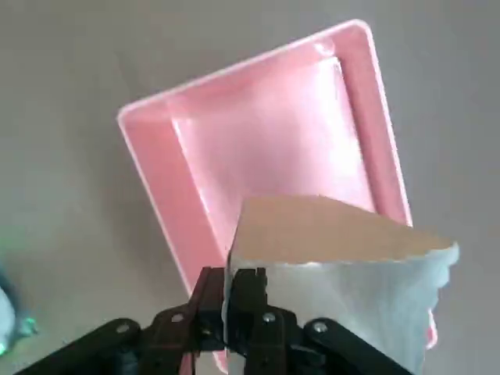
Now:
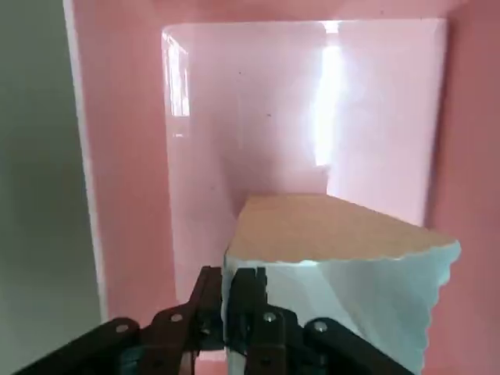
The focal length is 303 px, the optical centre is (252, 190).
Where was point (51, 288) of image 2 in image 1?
[156, 289]
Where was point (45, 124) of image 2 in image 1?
[126, 193]
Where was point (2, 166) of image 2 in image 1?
[110, 224]
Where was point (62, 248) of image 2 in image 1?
[156, 263]
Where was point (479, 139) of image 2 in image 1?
[369, 131]
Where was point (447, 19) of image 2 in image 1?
[337, 58]
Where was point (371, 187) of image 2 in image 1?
[327, 173]
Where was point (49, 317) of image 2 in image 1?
[160, 307]
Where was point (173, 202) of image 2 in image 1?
[210, 218]
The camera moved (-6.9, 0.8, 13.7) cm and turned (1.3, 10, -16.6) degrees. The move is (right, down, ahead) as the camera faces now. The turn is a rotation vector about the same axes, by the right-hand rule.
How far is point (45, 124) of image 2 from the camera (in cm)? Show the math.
Same point in image 1: (126, 193)
Lens distortion: small
With the camera's turn undone = (126, 193) rotated by (-1.3, -10, 16.6) degrees = (63, 153)
Shift in y = 153 - 124 = 29 px
Pixels from centre = 153 - 190 = -37 px
Depth = (focal length * move down - pixels from centre * move ahead) / shift = (303 * 0.8 - (-37) * 13.7) / 29 = (242.4 - (-506.9)) / 29 = 749.3 / 29 = 25.8 cm
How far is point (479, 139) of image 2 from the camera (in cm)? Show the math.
Same point in image 1: (369, 131)
Lens distortion: small
With the camera's turn undone = (369, 131) rotated by (-1.3, -10, 16.6) degrees = (322, 167)
Shift in x = 322 - 479 = -157 px
Pixels from centre = 322 - 252 = 70 px
Depth = (focal length * move right - pixels from centre * move ahead) / shift = (303 * (-6.9) - 70 * 13.7) / (-157) = (-2090.7 - 959) / (-157) = -3049.7 / (-157) = 19.4 cm
